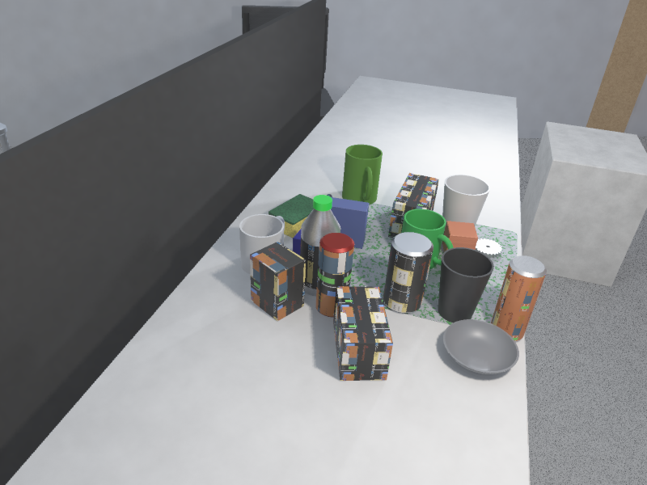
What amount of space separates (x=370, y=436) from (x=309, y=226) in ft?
1.08

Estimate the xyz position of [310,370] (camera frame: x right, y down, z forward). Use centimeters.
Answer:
(-1.9, 18.4, 76.2)

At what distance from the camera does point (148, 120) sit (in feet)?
3.23

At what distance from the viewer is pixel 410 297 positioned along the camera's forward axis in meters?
0.85

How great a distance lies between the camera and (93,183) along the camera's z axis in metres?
0.87

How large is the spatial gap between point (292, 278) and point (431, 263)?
0.29 metres

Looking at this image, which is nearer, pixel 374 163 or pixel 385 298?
pixel 385 298

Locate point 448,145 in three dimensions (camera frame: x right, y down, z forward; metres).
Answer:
(0.349, -0.270, 1.482)

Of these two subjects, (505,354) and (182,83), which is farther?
(182,83)

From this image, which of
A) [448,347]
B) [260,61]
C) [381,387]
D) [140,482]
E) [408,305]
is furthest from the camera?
[260,61]

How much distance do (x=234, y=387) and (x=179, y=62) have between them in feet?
8.59

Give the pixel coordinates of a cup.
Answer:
(462, 202)

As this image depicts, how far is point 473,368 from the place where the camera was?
2.459ft

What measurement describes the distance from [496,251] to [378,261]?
23.4cm

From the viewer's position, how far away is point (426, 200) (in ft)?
3.41

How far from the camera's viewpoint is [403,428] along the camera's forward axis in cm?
68.8

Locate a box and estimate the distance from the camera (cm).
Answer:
[277, 280], 79.8 cm

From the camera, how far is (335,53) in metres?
3.07

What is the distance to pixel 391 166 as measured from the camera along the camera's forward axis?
134.7cm
